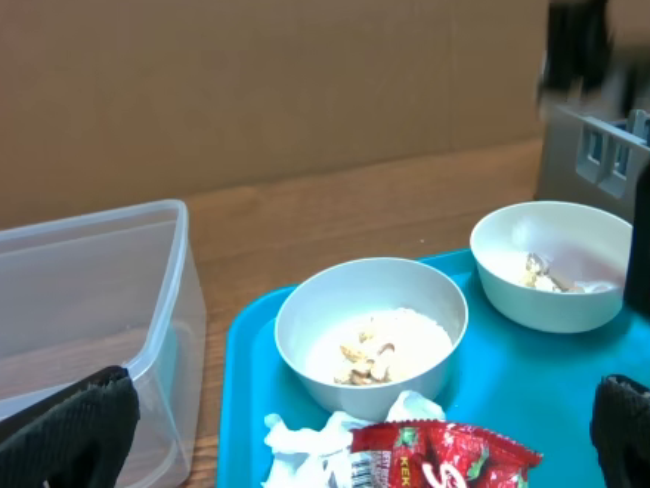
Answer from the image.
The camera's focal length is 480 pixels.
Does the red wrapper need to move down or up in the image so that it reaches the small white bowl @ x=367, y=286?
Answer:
up
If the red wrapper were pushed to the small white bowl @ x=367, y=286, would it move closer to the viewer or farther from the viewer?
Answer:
farther
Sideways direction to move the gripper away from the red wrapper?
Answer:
left
